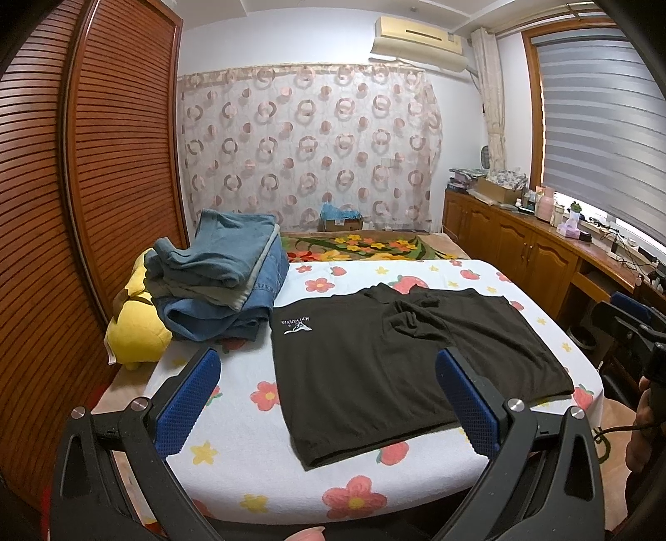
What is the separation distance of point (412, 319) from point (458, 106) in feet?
8.019

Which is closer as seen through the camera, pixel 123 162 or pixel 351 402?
pixel 351 402

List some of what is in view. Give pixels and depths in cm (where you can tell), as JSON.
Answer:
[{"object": "dark brown-black garment", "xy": [399, 358], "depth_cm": 30.6}, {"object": "yellow plush toy", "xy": [137, 324], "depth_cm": 44.8}, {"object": "slatted wooden wardrobe", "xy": [104, 166]}]

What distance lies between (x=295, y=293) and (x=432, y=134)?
2.153 m

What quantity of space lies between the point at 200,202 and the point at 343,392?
7.232 ft

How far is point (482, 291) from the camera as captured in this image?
446 mm

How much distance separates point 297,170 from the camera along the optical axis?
1.944 meters

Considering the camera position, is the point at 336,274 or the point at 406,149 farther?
the point at 406,149

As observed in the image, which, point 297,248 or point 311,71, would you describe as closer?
point 297,248

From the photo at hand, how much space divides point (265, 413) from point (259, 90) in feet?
7.294

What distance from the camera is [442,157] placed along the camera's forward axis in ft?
6.462

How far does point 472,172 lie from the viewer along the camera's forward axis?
5.937 ft

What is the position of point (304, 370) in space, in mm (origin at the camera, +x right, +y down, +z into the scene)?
(-27, 108, 290)

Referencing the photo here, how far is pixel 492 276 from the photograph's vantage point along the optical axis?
500 mm

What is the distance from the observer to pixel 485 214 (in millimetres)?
1570

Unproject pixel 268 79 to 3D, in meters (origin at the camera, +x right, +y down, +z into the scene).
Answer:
(-0.479, -1.630, 1.576)

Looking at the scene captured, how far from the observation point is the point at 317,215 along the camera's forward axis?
211.4 centimetres

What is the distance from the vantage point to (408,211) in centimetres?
214.0
